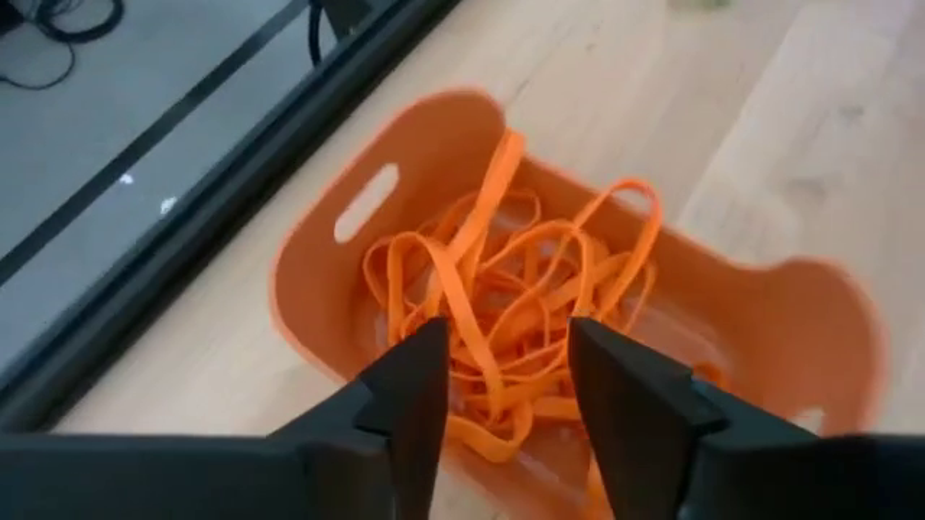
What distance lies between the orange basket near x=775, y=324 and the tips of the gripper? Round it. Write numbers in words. ten centimetres
